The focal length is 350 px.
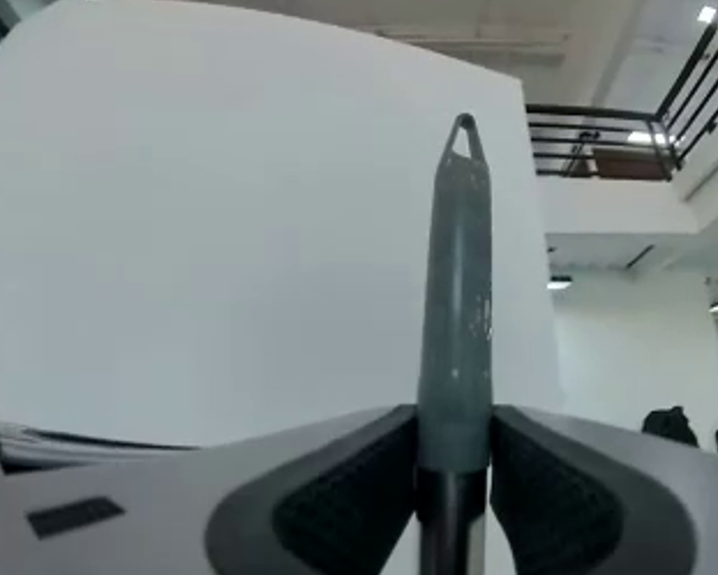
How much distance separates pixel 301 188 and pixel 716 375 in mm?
4176

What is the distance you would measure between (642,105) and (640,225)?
398.0 cm

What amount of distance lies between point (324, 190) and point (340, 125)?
0.182 metres

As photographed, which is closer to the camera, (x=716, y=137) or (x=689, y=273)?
(x=716, y=137)

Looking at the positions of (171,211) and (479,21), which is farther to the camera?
(479,21)

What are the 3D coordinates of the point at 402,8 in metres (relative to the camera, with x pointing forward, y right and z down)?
(3.896, 0.399, -3.851)

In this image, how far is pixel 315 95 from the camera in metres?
0.816

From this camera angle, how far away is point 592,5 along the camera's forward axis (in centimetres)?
272.5

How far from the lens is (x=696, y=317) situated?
255.8cm

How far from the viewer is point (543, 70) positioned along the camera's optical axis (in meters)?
4.089

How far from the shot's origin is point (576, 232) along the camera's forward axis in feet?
6.820

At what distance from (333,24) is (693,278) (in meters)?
5.920

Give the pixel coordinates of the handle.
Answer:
(460, 262)

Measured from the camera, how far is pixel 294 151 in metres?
0.763

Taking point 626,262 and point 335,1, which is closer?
point 626,262

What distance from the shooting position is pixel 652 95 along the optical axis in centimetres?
362.0

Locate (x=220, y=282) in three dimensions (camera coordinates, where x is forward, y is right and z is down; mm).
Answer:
(695, -272, -5)

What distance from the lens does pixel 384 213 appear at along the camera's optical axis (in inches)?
26.25
